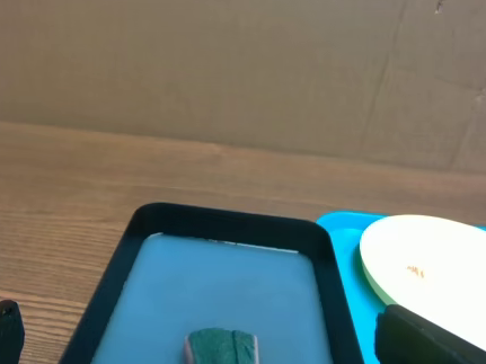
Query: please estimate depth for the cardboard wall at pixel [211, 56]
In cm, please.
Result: Around 55.4 cm.
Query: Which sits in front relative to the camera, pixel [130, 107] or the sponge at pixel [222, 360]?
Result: The sponge at pixel [222, 360] is closer to the camera.
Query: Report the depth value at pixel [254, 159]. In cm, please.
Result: Depth: 57.9 cm.
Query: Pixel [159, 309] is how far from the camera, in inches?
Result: It's roughly 11.5 in from the lens.
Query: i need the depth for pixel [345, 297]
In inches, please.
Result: Somewhere near 11.3 in.
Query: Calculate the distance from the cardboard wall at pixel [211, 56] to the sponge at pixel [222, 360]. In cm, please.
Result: About 44.4 cm, straight-line.
